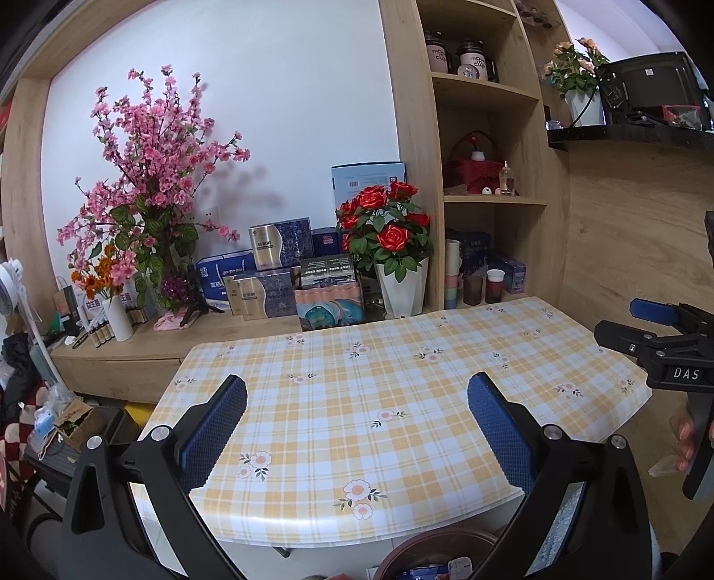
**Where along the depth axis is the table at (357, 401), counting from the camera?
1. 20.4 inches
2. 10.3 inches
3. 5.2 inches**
1.

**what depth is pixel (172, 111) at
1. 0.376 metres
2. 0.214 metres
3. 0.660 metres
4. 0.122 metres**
3.

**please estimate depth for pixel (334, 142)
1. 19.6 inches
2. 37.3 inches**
2.

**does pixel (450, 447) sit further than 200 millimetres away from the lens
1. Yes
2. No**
1.

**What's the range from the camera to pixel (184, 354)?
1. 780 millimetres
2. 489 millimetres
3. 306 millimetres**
1.

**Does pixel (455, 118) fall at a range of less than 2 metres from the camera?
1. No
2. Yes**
2.

